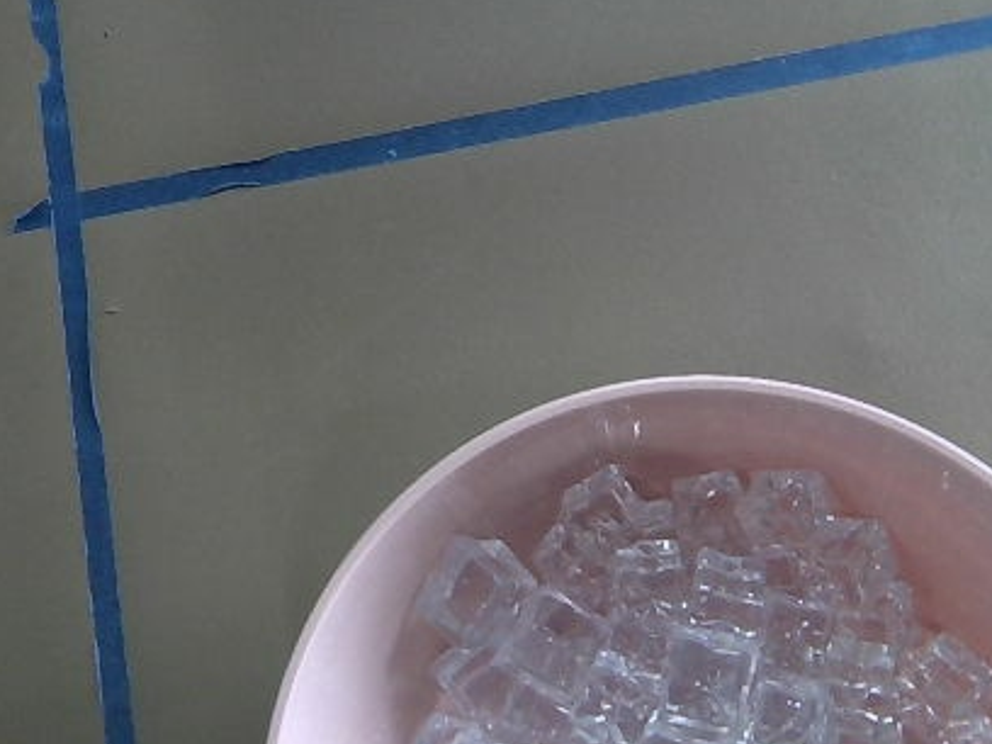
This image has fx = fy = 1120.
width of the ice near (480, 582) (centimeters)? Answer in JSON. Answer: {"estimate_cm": 2.5}
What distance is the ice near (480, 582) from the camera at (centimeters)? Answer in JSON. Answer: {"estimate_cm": 31.1}
